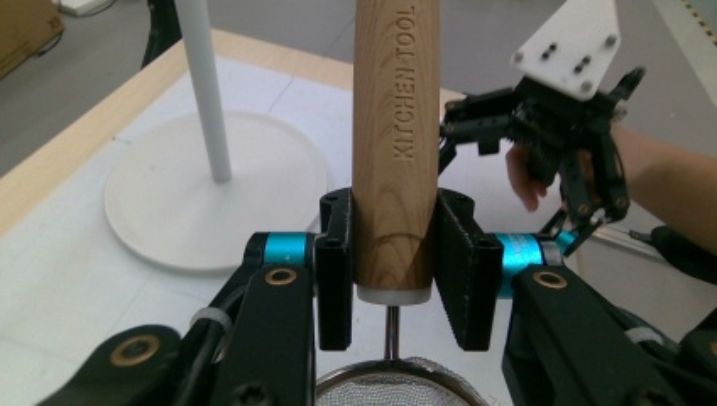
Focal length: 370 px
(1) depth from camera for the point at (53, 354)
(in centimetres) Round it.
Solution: 26 cm
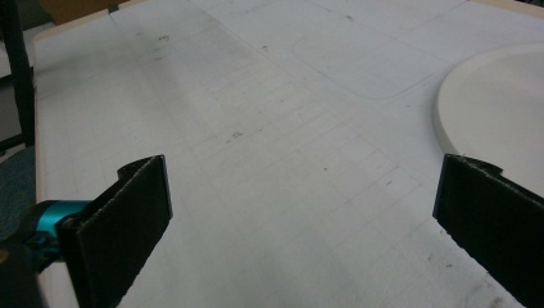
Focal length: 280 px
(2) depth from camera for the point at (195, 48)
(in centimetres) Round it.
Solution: 36 cm
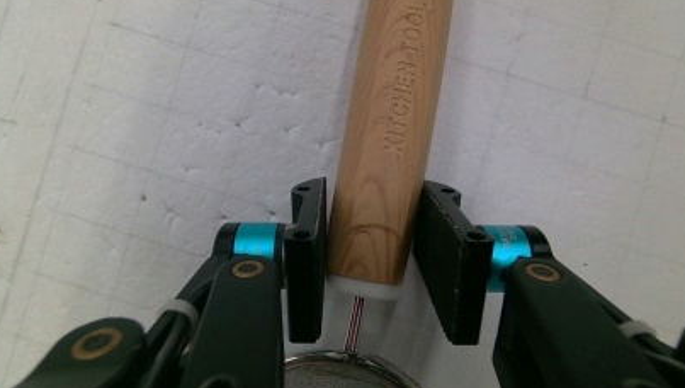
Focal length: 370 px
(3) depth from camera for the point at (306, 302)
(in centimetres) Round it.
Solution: 7 cm
